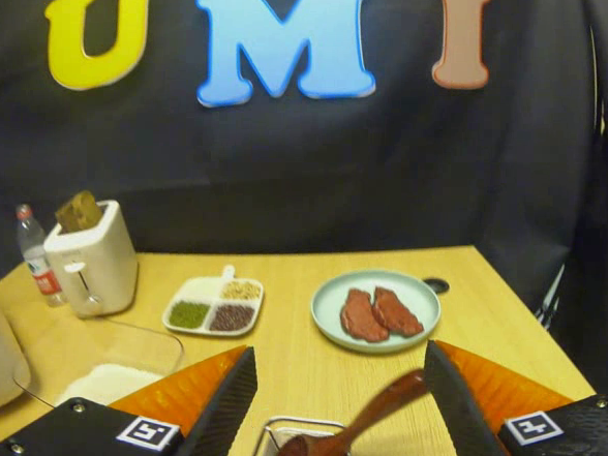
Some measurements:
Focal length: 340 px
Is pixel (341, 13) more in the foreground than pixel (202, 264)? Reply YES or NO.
YES
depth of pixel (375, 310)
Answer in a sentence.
It's about 17.8 inches away.
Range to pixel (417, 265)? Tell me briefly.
Approximately 23.7 inches.
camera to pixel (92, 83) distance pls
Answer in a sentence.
The depth is 21.4 inches.
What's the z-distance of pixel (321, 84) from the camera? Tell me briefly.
Somewhere near 22.5 inches.
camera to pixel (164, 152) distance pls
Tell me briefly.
24.4 inches from the camera.
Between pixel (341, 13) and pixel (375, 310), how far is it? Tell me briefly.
Somewhere around 23.9 inches.
